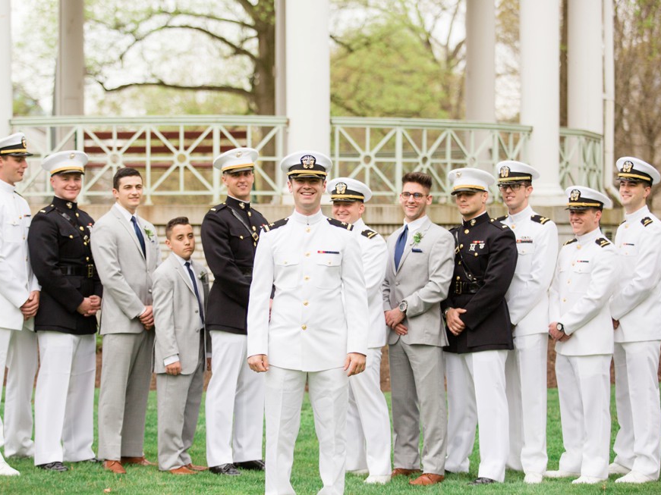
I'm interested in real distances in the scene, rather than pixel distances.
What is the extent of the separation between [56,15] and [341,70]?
32.3 feet

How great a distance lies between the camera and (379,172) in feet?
48.1

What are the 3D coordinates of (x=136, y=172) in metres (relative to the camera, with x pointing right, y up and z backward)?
(-1.59, 0.62, -8.65)

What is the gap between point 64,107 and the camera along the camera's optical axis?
62.9 feet

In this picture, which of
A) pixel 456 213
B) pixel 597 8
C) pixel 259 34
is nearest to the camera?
pixel 456 213

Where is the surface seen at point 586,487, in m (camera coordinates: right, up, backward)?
(1.85, -1.73, -7.66)

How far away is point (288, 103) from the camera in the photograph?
570 inches

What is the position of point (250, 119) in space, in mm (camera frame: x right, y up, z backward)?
(-1119, 1784, -14683)

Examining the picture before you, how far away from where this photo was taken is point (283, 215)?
14.2 m

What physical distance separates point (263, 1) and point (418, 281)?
15.7m

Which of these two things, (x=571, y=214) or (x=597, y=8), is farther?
(x=597, y=8)

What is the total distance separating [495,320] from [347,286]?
1670 mm

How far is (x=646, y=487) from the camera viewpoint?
25.1ft

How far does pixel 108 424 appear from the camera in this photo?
8.35 meters

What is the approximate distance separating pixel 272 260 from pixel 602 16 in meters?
14.9

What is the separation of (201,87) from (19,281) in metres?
16.1

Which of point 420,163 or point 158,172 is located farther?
point 158,172

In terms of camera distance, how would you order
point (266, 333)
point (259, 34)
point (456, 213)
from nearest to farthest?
point (266, 333)
point (456, 213)
point (259, 34)

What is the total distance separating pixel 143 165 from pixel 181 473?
1394 centimetres

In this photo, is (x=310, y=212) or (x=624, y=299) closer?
(x=310, y=212)

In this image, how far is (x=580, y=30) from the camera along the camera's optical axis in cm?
1785

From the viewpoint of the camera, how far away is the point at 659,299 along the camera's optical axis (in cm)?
840

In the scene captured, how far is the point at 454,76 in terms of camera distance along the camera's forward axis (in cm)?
3734
